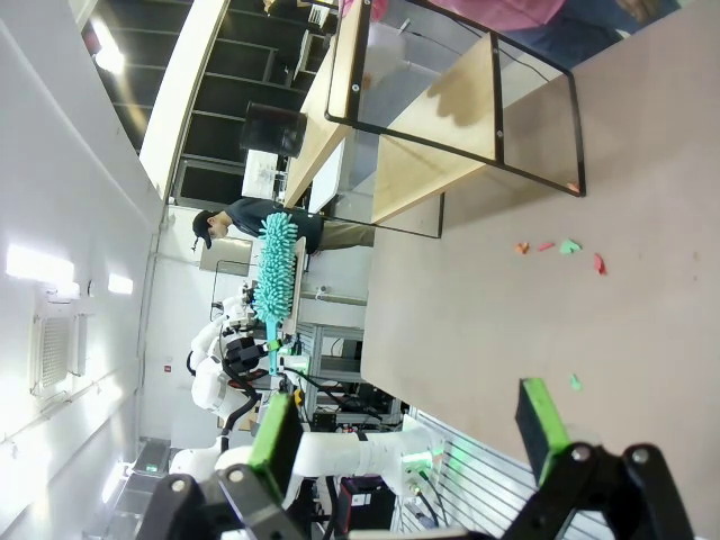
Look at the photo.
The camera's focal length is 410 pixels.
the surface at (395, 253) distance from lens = 1.17m.
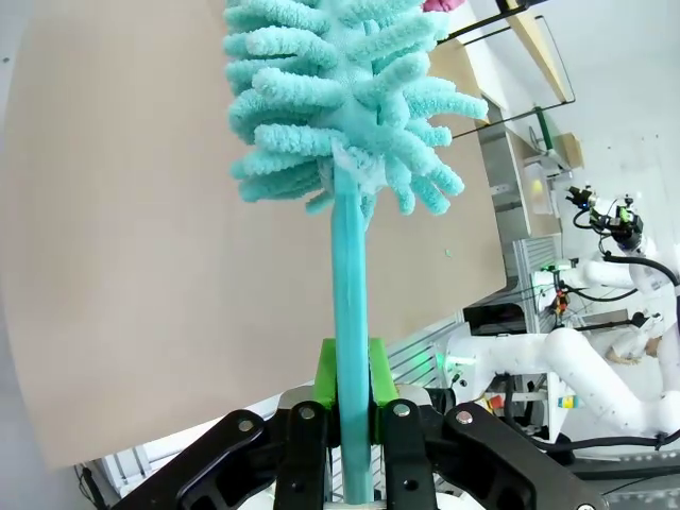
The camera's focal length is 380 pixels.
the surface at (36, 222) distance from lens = 0.27m.
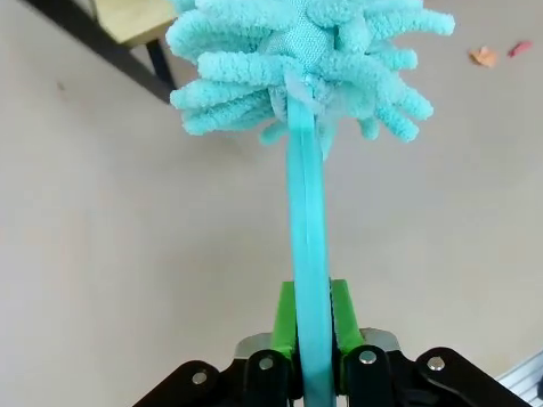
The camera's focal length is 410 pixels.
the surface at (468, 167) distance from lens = 0.34m.
